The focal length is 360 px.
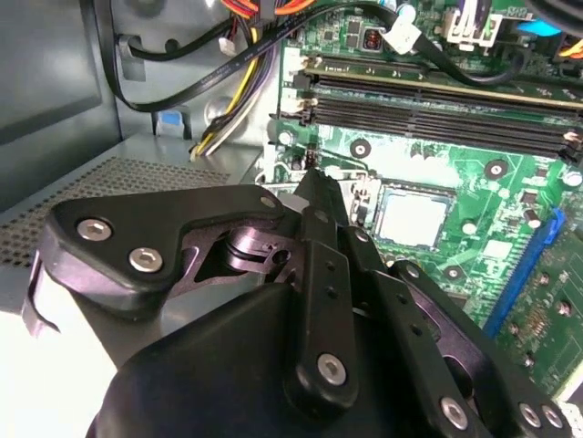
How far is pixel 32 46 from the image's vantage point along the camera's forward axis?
0.163 m

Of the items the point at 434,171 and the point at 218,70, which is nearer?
the point at 218,70

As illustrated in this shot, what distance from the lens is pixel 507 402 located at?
0.079 m

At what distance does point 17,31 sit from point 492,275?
0.287 m

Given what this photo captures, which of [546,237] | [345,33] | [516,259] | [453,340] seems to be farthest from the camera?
[516,259]

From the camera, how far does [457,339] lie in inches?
3.96

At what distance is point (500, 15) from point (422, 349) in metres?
0.140

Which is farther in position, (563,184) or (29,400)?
(563,184)

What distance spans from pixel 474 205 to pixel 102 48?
0.205 m

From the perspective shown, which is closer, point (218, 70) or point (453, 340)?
point (453, 340)

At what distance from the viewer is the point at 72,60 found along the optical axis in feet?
0.619

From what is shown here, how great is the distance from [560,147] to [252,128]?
0.546 feet

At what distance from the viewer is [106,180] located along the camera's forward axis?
180 millimetres

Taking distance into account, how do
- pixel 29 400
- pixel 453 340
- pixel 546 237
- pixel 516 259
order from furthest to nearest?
pixel 516 259
pixel 546 237
pixel 29 400
pixel 453 340

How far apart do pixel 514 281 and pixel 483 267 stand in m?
0.020

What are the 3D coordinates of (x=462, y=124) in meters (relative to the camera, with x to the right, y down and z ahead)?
(0.089, -0.048, 0.185)

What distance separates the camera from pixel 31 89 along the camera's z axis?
0.167 meters

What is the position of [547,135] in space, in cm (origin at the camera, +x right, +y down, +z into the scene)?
(12.9, -4.1, 17.9)

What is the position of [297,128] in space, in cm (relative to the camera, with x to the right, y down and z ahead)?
(0.4, -5.1, 20.7)

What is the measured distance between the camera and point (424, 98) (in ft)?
0.594

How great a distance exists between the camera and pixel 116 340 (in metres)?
0.064

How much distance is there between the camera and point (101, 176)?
7.21 inches

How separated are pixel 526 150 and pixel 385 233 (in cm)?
8.8
